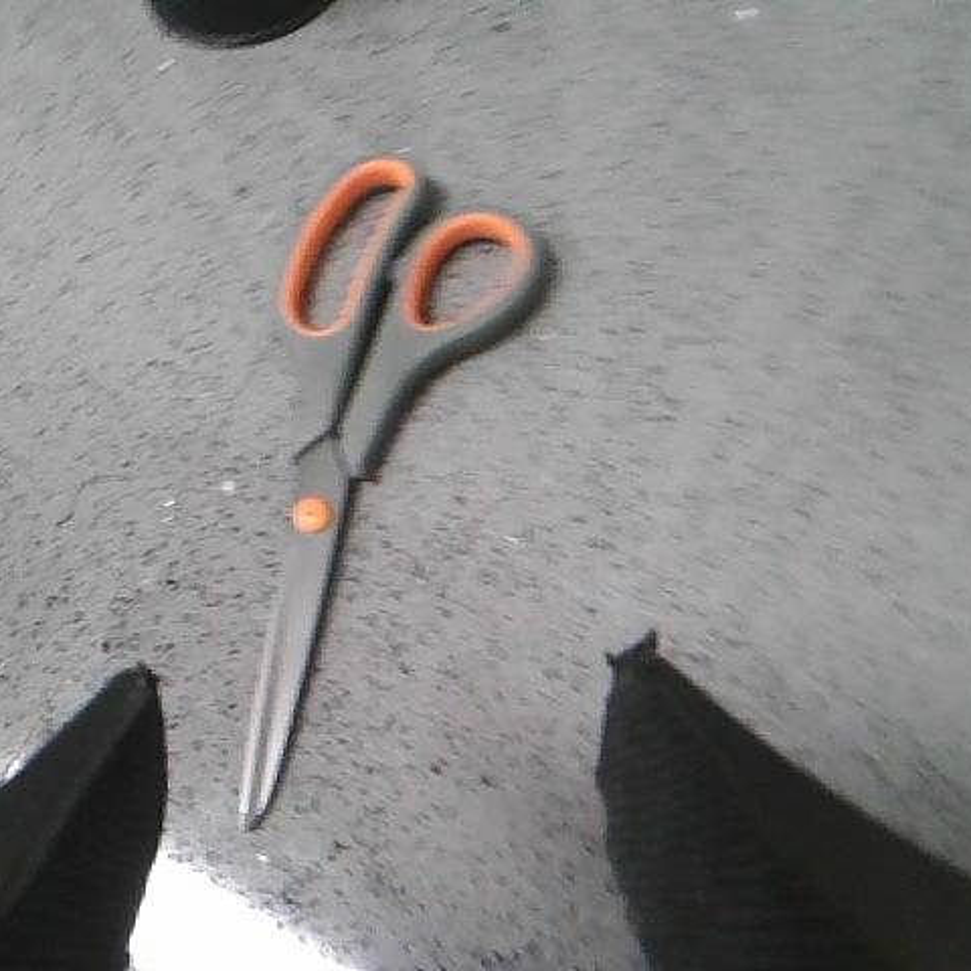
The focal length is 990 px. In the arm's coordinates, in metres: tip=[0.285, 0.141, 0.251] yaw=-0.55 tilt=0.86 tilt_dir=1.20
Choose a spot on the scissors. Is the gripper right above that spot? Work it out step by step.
Scissors: at (363, 365)
Going straight down, the gripper lands at: (512, 858)
Gap right in the image ~ -0.031 m
Gap up in the image ~ 0.133 m
Image right, in the arm's axes = (cos(yaw), sin(yaw)) = (cos(-0.55), sin(-0.55)) = (0.853, -0.523)
Image up, in the arm's axes = (-sin(yaw), cos(yaw)) = (0.523, 0.853)
Move = gap right * image right + gap up * image up = -0.031 * (0.853, -0.523) + 0.133 * (0.523, 0.853) = (0.043, 0.130) m
Goal = tip + move = (0.285, 0.141) + (0.043, 0.130) = (0.328, 0.271) m
Length of the move = sqrt(0.043**2 + 0.130**2) = 0.137 m
Lined up (within 0.02 m)? 0.137 >= 0.02, so no
